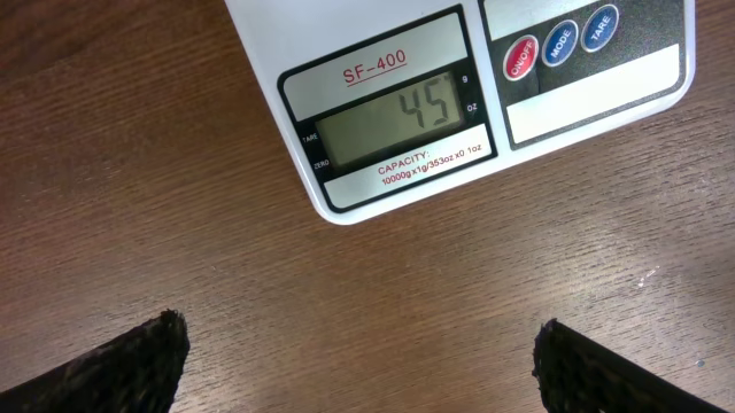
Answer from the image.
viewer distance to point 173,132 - 6.1 inches.
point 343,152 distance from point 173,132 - 2.9 inches.
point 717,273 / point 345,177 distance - 7.2 inches.
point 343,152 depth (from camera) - 5.6 inches.
